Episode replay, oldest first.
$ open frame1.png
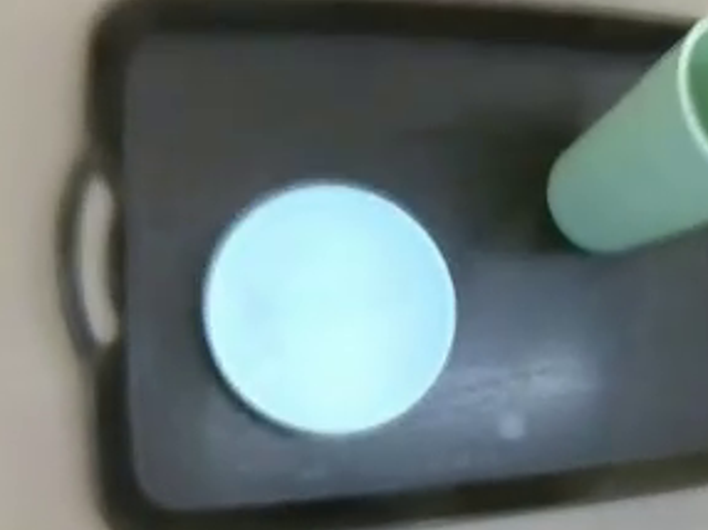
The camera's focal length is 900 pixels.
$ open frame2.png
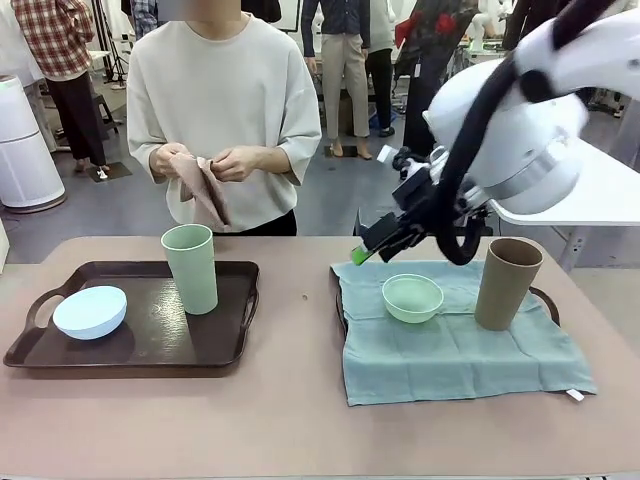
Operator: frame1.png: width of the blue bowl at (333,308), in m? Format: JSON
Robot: {"estimate_m": 0.121}
